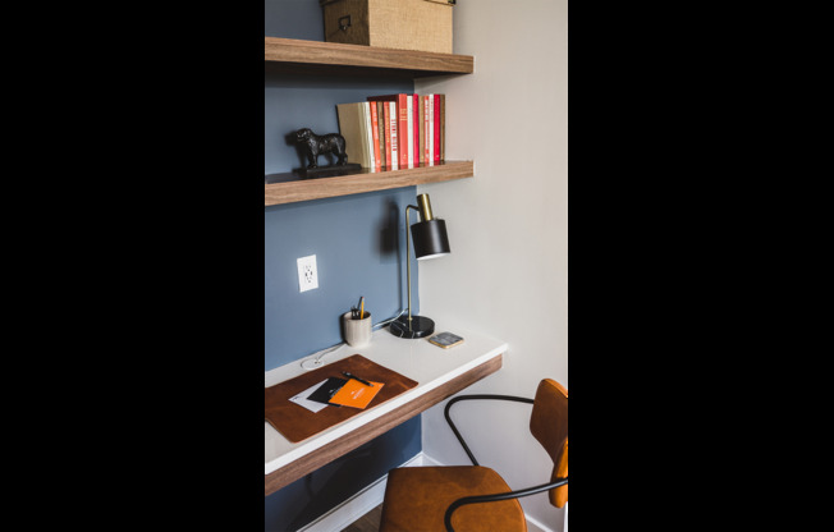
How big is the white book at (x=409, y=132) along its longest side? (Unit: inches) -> About 8.8 inches.
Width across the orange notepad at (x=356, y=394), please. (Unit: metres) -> About 0.081 metres.
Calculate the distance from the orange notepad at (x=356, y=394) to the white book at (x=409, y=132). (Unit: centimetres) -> About 81.3 centimetres.
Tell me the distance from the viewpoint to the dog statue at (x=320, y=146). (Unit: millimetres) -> About 1686 millimetres.
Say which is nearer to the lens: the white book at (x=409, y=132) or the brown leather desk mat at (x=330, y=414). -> The brown leather desk mat.
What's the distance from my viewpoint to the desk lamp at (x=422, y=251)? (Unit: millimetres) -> About 1855 millimetres.
